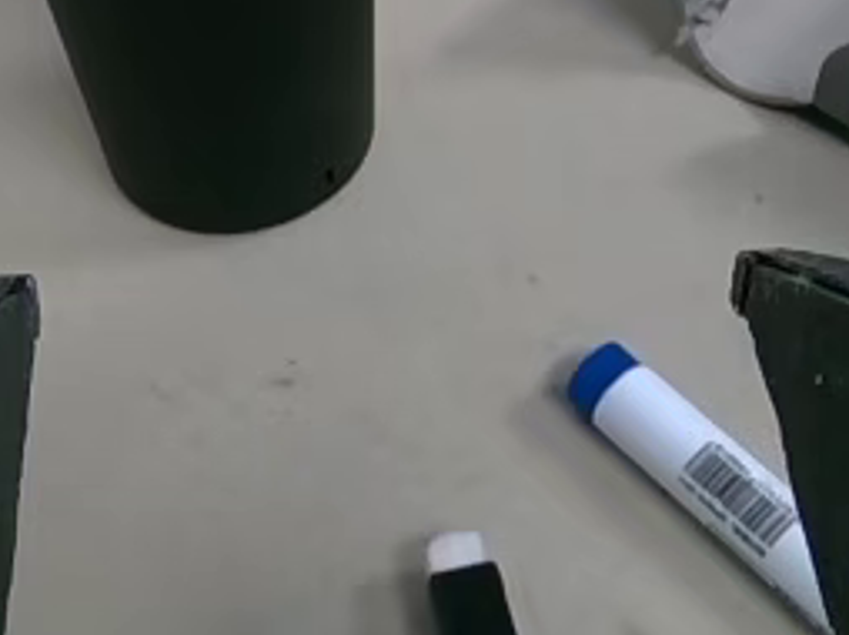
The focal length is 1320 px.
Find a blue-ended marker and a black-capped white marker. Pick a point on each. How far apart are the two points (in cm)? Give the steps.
Blue-ended marker: pixel (700, 466), depth ~ 19.8 cm
Black-capped white marker: pixel (476, 633), depth ~ 18.5 cm
Difference across the image ~ 4.1 cm
Depth difference = 19.8 - 18.5 = 1.3 cm
Straight-line distance = sqrt(difference across the image**2 + depth difference**2) = sqrt(4.1**2 + 1.3**2) = 4.3 cm
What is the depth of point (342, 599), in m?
0.20
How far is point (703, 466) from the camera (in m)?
0.20
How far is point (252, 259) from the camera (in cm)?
25.2
